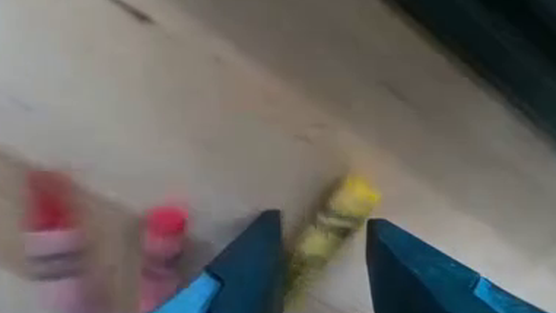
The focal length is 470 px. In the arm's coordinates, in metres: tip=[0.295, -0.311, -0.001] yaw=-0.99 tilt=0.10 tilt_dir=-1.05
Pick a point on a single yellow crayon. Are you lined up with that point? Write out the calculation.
Single yellow crayon: pixel (336, 215)
Going straight down, the gripper lands at: (334, 230)
Error right in the picture: about 0.000 m
Error up in the picture: about 0.004 m
Picture right, in the arm's axes = (cos(yaw), sin(yaw)) = (cos(-0.99), sin(-0.99)) = (0.549, -0.836)
Picture up, in the arm's axes = (-sin(yaw), cos(yaw)) = (0.836, 0.549)
Move = error right * picture right + error up * picture up = 0.000 * (0.549, -0.836) + 0.004 * (0.836, 0.549) = (0.003, 0.002) m
Goal = tip + move = (0.295, -0.311) + (0.003, 0.002) = (0.298, -0.309) m
Length of the move = sqrt(0.003^2 + 0.002^2) = 0.004 m
Lined up (within 0.02 m)? 0.004 < 0.02, so yes
